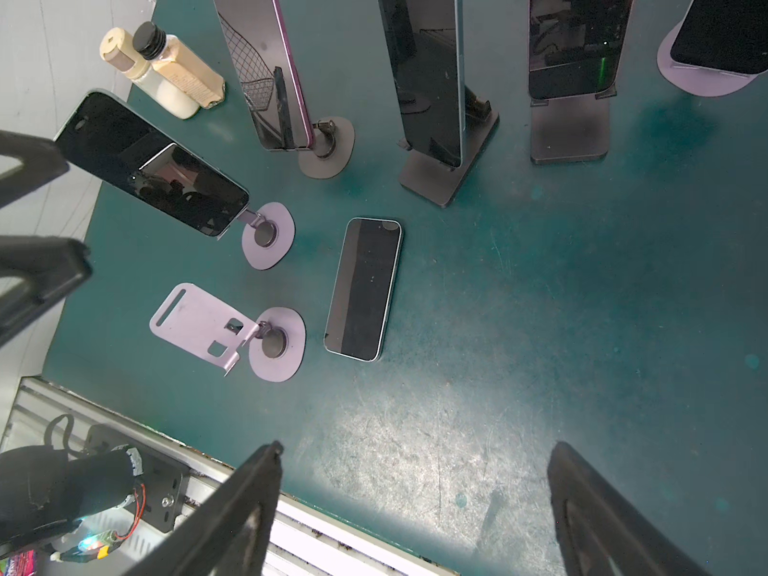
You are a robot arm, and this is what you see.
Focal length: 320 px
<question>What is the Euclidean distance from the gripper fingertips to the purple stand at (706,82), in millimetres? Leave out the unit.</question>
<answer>392</answer>
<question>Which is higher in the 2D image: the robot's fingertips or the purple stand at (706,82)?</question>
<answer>the purple stand at (706,82)</answer>
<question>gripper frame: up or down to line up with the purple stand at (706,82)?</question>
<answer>up</answer>
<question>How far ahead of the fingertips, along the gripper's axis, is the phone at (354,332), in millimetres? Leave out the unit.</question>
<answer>230</answer>
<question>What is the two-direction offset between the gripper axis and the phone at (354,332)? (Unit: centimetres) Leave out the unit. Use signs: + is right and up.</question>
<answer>-6, -12</answer>
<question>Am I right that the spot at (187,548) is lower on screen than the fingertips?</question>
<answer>yes</answer>
